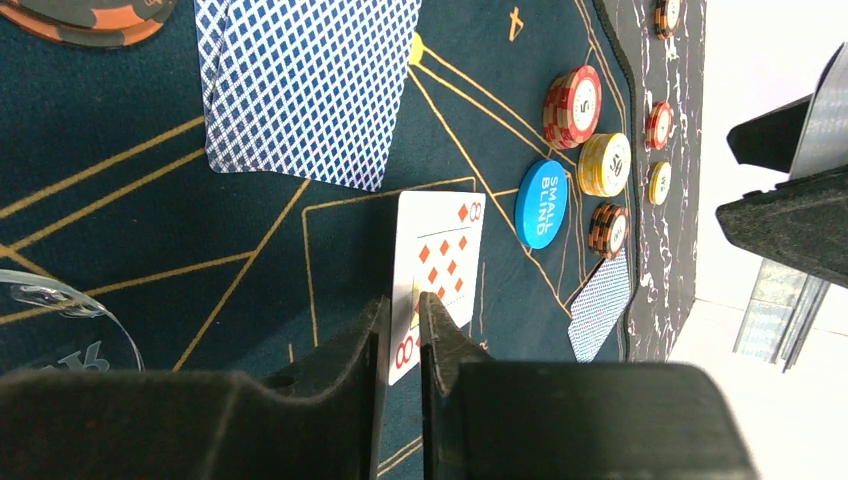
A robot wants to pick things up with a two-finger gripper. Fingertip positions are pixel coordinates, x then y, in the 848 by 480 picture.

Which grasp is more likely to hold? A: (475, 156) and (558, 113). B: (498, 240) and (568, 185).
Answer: B

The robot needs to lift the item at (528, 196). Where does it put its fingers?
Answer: [[528, 129], [549, 258]]

